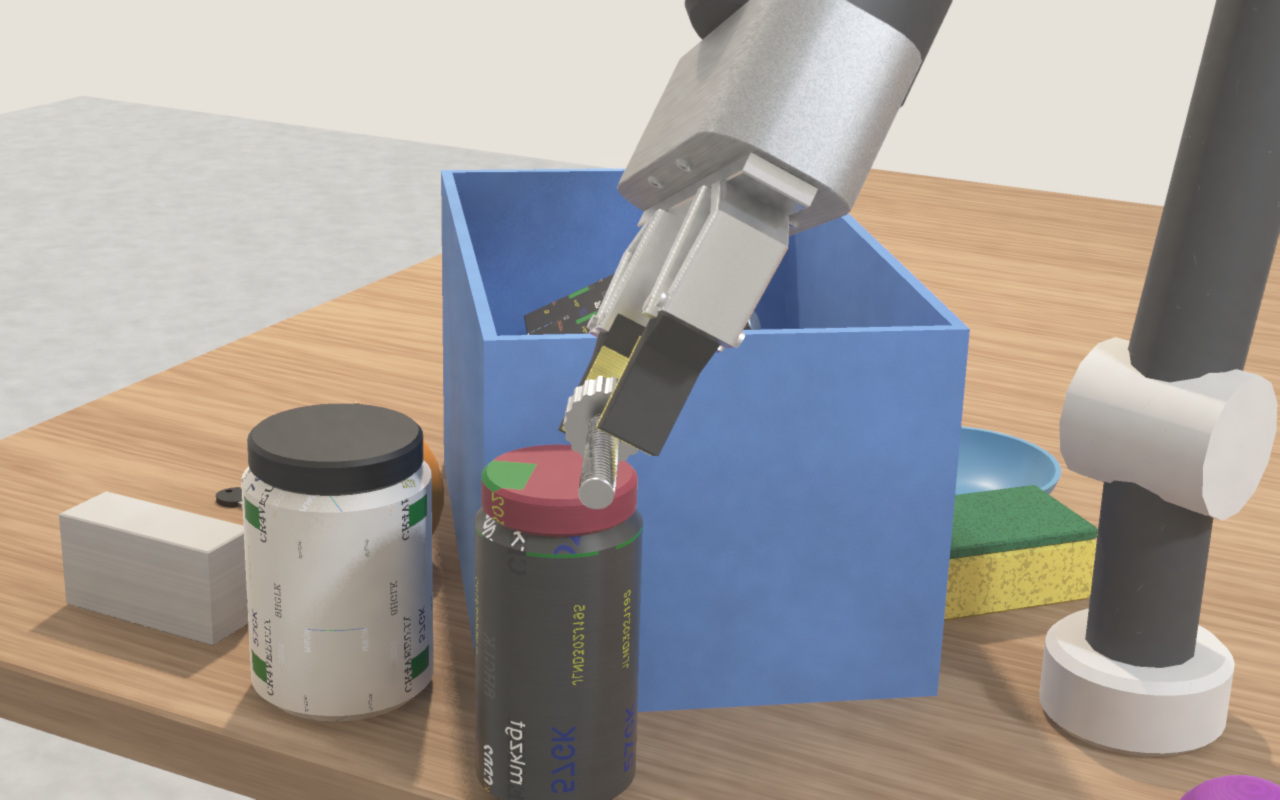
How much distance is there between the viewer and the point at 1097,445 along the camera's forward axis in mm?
768

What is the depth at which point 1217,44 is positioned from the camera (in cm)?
74.5

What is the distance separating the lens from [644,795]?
0.75 meters

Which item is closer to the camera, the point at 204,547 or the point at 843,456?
the point at 843,456

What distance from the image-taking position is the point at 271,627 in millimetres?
786

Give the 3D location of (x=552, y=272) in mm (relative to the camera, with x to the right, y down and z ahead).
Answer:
(-49, -71, 1047)

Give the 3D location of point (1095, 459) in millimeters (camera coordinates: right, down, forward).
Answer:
(187, 24, 772)

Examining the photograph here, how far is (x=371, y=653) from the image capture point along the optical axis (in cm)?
78.5

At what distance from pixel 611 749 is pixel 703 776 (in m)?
0.06

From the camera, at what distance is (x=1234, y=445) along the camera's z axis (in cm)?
75.0

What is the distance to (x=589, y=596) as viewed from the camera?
69.8cm

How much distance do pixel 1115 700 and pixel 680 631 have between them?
0.600 ft

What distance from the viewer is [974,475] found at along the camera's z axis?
1056 mm

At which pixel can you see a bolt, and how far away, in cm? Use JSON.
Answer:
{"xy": [594, 442], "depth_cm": 52.3}

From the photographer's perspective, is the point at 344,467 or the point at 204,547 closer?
the point at 344,467

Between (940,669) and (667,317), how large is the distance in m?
0.41

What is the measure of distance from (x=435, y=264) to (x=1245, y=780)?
91.9 centimetres

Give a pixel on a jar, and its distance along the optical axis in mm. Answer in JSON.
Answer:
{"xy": [555, 630], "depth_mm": 700}

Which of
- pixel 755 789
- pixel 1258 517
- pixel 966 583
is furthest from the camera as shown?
pixel 1258 517
